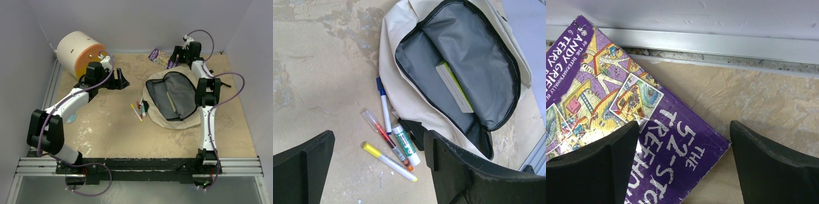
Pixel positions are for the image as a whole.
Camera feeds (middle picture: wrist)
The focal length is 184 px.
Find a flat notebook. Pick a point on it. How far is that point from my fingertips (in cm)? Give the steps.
Where the fingertips would meet: at (381, 134), depth ≈ 14.8 cm
Flat notebook: at (454, 87), depth ≈ 39.3 cm
Forward = object depth - fingertip depth = 39.3 - 14.8 = 24.5 cm
Right of the fingertips ≈ 14.5 cm
Down from the fingertips ≈ -6.0 cm
Total distance = √(forward² + right² + down²) = √(24.5² + 14.5² + (-6.0)²) = 29.1 cm
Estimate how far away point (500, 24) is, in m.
0.414
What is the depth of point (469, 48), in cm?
37.4
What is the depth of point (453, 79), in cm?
38.4
